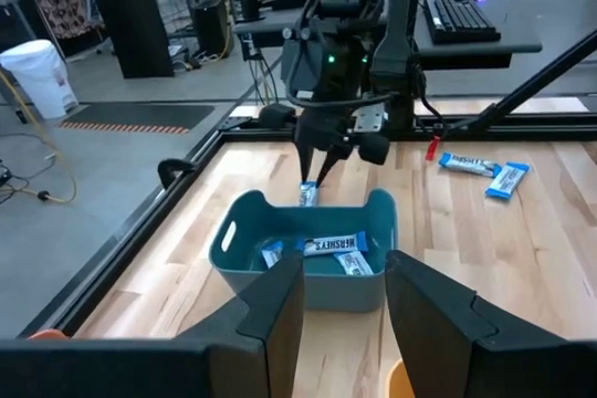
- Robot, how far up or down in your own frame do you need to shift to line up with the teal basket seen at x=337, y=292 (cm)?
= 15.7 down
- tcp to the teal basket along the approach axis, how far
Give it in cm.
= 21.7
